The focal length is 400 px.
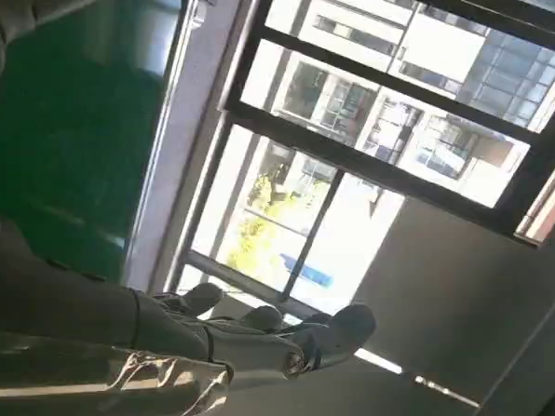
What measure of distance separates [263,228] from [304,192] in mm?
417

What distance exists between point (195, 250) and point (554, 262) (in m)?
2.368

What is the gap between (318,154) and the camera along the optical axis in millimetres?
2633

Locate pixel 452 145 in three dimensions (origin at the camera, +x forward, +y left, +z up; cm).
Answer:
(244.1, -104.6, 37.5)

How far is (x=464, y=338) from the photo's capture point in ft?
8.514

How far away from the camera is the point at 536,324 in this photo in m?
2.446

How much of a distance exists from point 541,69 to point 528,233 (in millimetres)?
920

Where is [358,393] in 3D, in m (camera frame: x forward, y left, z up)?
(2.871, -0.580, -1.326)

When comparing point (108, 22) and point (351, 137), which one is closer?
point (108, 22)

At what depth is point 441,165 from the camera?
2.480m

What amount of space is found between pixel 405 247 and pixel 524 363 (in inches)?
39.15

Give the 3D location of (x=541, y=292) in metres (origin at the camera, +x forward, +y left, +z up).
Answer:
(2.399, -1.561, -0.503)

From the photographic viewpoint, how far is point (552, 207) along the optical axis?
2.314 meters

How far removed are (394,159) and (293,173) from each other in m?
0.666

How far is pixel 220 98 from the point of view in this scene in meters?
2.523

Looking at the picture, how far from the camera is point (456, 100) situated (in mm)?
2374

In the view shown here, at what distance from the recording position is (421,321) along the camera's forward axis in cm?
265.6

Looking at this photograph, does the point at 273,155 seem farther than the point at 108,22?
Yes

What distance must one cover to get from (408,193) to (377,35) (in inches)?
38.07

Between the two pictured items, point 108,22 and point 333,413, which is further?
point 333,413

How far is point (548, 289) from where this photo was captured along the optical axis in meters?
2.384
